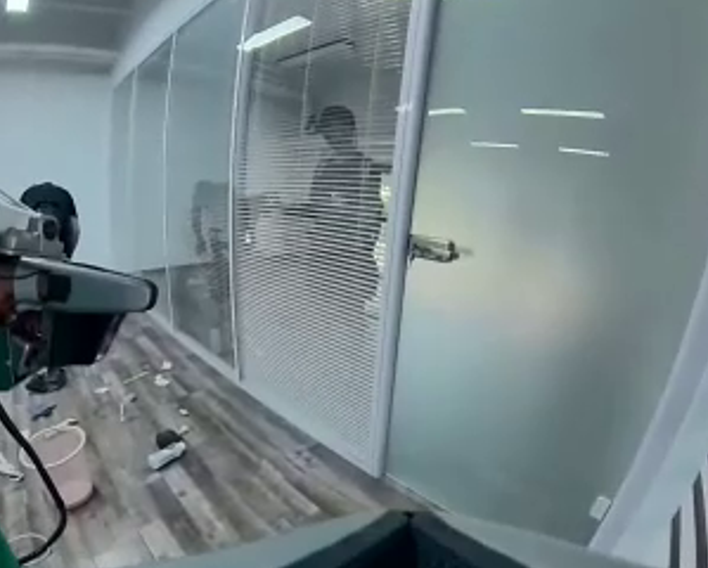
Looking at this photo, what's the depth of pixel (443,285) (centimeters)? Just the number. 107
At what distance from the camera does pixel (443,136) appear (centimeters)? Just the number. 101
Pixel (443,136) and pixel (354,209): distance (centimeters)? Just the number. 40
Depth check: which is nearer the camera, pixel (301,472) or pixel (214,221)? pixel (301,472)
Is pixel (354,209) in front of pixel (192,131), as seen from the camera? yes
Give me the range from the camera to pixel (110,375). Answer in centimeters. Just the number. 212
